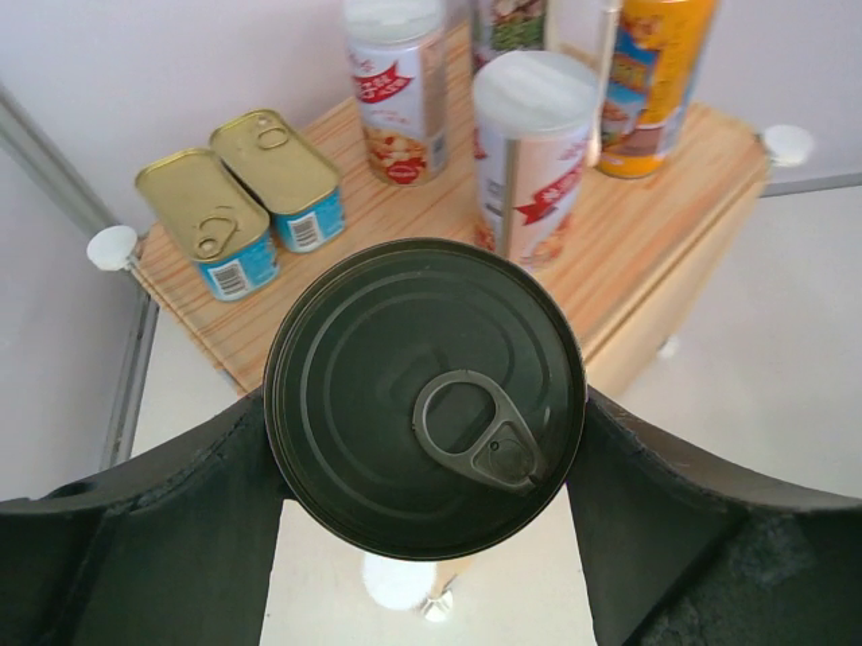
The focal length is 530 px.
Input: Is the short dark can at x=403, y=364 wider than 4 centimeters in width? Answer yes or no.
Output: Yes
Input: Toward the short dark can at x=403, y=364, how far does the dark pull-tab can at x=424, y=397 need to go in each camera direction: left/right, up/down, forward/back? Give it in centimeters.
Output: 0.5 centimeters left, then 0.7 centimeters up, then 0.2 centimeters forward
